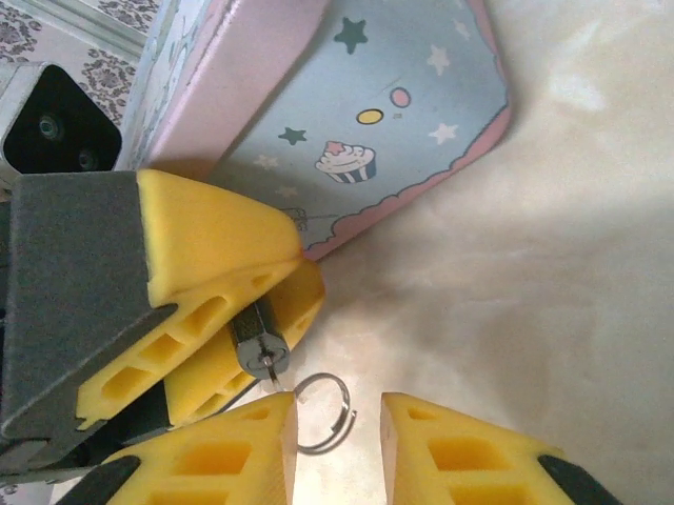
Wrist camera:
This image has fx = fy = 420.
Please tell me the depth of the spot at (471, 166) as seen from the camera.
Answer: Estimated at 12.4 centimetres.
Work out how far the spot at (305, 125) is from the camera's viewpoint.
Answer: The spot at (305, 125) sits about 10.1 centimetres away.
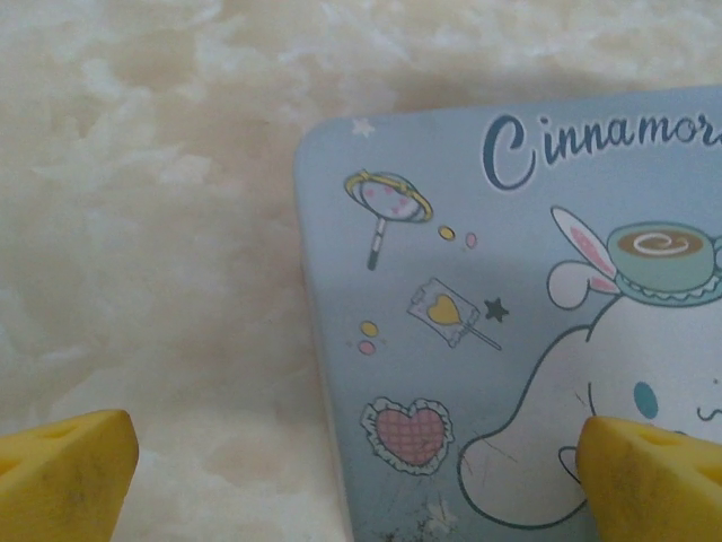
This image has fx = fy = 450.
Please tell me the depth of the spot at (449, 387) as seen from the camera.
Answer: Estimated at 9.5 centimetres.
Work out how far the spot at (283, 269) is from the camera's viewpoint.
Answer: The spot at (283, 269) sits about 17.9 centimetres away.
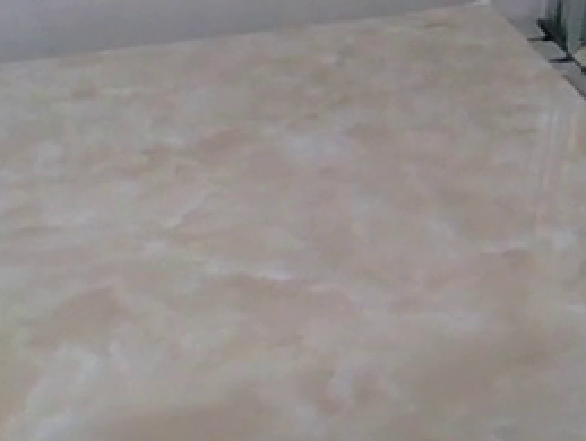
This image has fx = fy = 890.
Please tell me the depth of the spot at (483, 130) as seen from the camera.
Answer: Estimated at 42.3 centimetres.
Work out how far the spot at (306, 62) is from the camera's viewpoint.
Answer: The spot at (306, 62) sits about 48.6 centimetres away.
